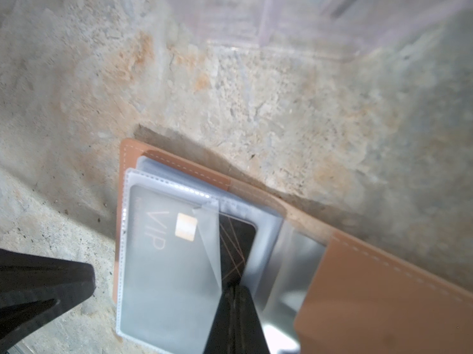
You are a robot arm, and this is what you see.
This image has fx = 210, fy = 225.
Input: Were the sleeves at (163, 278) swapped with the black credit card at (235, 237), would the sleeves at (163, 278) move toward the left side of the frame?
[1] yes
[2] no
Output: [2]
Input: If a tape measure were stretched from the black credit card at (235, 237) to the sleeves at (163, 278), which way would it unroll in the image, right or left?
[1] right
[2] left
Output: [2]
